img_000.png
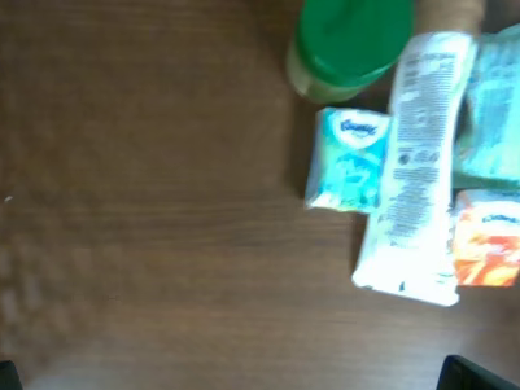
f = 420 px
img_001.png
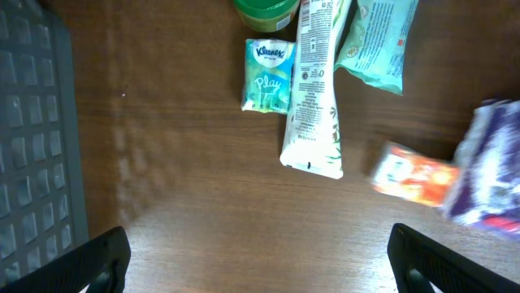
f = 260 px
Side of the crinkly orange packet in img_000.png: right.
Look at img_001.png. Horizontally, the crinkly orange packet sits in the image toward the right.
